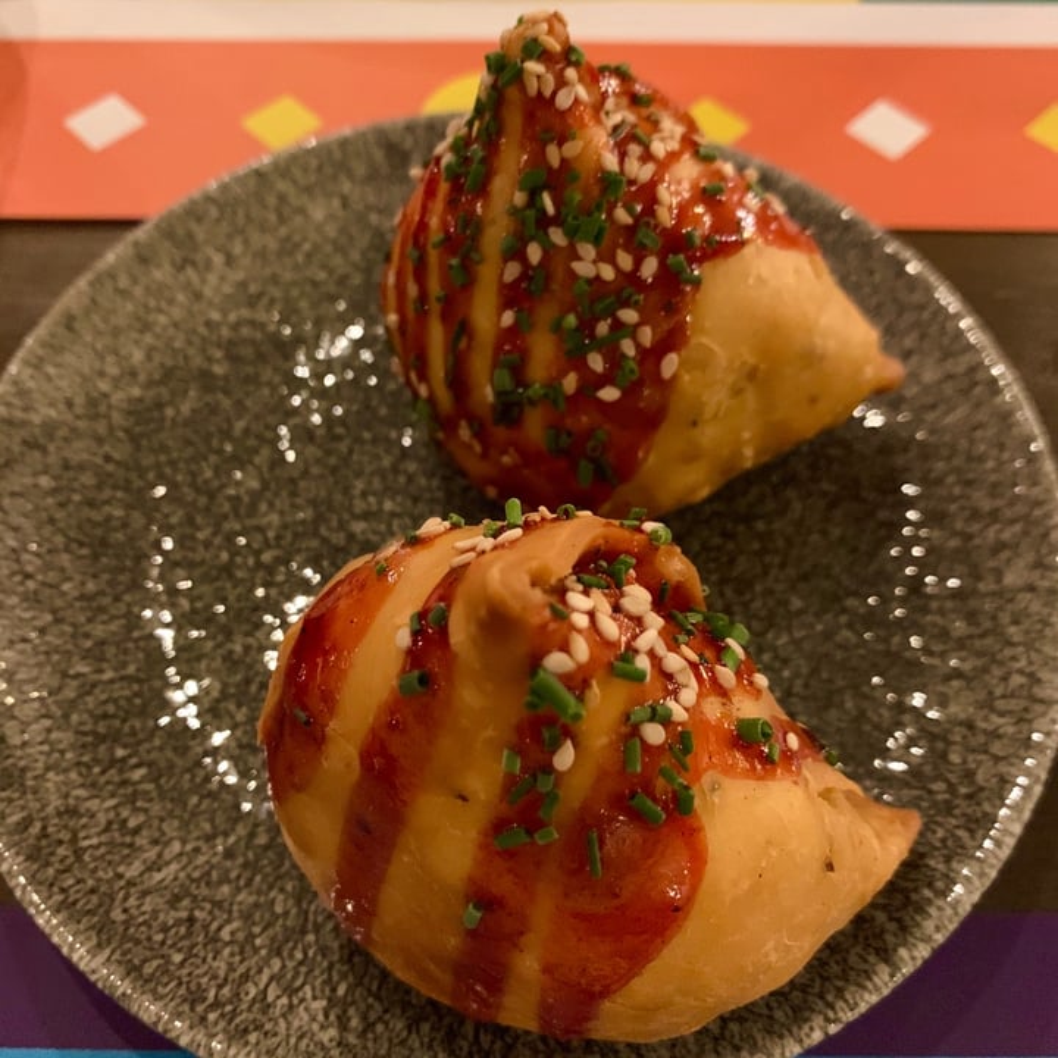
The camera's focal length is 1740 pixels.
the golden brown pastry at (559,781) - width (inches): 2.7
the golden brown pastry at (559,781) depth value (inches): 9.0
